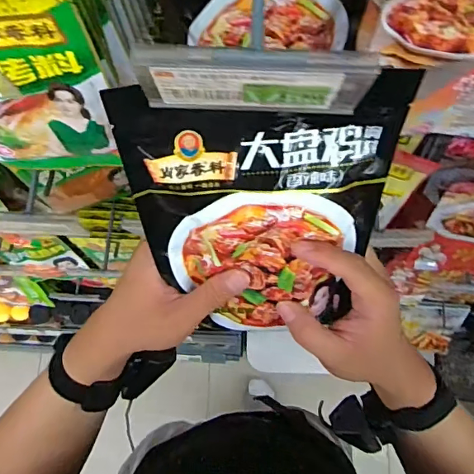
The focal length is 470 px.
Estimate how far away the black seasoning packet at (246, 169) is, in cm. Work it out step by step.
Opposite edges: (101, 92), (417, 92)
Actual size ≈ 20.2 cm
Apparent size = 417 - 101 = 316 px
Depth = focal length × actual size / apparent size = 470 × 20.2 / 316 = 30.0 cm
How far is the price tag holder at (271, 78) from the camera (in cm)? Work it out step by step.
Opposite edges: (132, 65), (380, 73)
Actual size ≈ 10.9 cm
Apparent size = √((380 - 132)² + (73 - 65)²) = 248 px
Depth = focal length × actual size / apparent size = 470 × 10.9 / 248 = 20.7 cm
